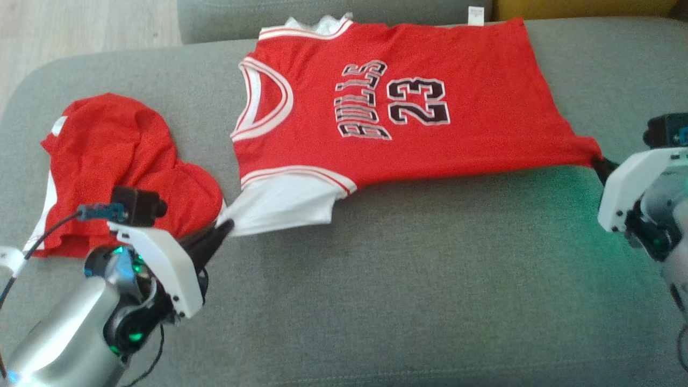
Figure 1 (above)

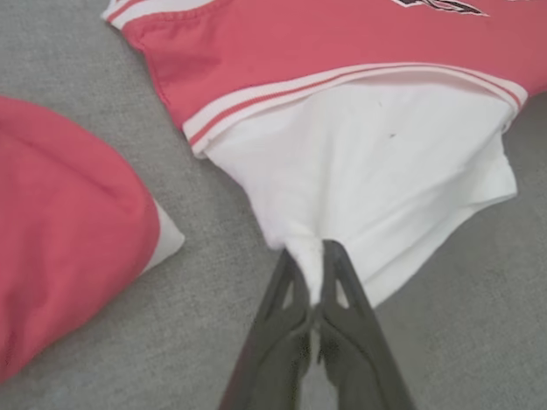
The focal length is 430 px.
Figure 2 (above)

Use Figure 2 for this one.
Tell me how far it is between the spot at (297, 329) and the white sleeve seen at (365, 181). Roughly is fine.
Just about 7 centimeters.
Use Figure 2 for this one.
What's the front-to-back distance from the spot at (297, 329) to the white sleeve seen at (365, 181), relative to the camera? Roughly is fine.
6 centimeters more distance.
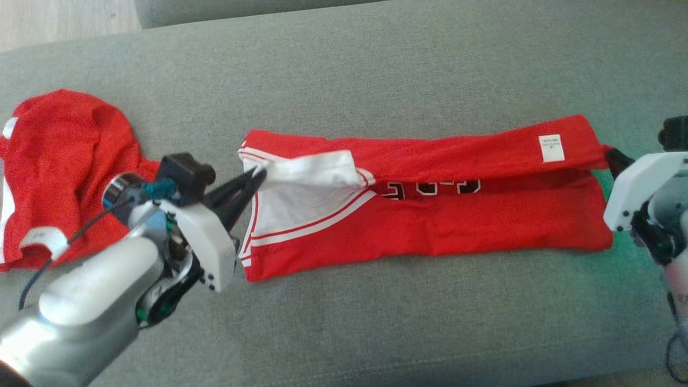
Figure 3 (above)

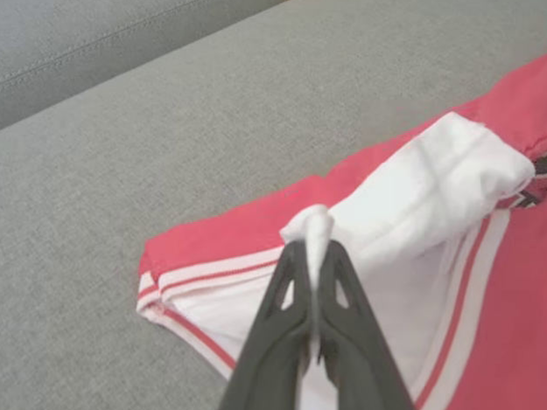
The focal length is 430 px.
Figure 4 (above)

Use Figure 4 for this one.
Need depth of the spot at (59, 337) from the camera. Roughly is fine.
Looks like 20 centimeters.
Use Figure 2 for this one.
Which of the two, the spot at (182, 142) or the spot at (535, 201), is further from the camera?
The farther one is the spot at (535, 201).
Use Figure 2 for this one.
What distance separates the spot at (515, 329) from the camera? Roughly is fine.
About 20 centimeters from the camera.
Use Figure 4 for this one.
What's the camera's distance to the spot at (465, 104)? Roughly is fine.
Approximately 27 centimeters.
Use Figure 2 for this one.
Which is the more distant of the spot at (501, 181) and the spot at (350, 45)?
The spot at (350, 45) is further.
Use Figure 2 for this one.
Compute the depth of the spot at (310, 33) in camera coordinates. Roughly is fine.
The spot at (310, 33) sits about 22 centimeters away.
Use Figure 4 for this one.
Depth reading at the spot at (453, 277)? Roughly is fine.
I'd say 19 centimeters.
